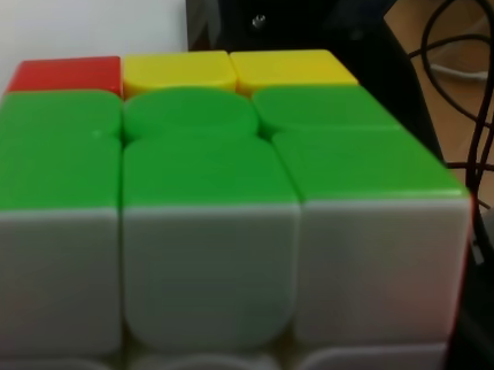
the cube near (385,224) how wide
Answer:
About 1.8 cm
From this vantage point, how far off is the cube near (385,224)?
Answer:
About 7.3 cm
